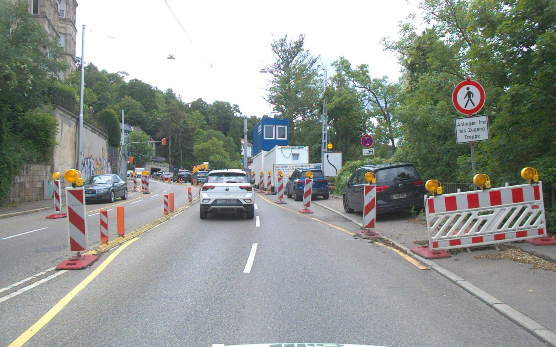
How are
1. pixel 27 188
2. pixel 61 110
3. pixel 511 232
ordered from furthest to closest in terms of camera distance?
pixel 61 110 > pixel 27 188 > pixel 511 232

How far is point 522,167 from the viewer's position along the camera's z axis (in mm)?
10151

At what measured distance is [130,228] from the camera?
12.6m

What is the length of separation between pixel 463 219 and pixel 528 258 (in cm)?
505

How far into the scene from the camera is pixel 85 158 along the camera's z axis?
101ft

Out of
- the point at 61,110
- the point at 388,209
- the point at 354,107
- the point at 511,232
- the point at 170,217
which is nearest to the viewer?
the point at 511,232

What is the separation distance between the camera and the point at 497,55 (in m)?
10.1

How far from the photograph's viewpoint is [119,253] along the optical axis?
885 cm

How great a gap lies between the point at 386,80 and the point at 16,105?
2270cm

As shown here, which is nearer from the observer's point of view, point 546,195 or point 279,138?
point 546,195

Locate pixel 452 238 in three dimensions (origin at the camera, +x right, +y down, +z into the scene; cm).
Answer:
(307, 117, 844)

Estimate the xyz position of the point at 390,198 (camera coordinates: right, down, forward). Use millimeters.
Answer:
(2665, 663, 11515)

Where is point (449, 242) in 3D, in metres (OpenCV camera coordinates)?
(3.00, 1.23, 8.41)

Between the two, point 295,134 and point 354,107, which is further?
point 295,134

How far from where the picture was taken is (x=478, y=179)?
11.9m

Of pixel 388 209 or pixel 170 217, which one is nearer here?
pixel 388 209

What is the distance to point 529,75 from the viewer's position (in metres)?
10.4

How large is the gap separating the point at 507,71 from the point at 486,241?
567 cm

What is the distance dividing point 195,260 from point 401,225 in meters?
6.57

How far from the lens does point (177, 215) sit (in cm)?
1605

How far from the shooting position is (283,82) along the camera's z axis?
5184 centimetres

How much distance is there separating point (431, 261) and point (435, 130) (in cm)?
1192

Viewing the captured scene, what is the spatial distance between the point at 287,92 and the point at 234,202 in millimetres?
30079
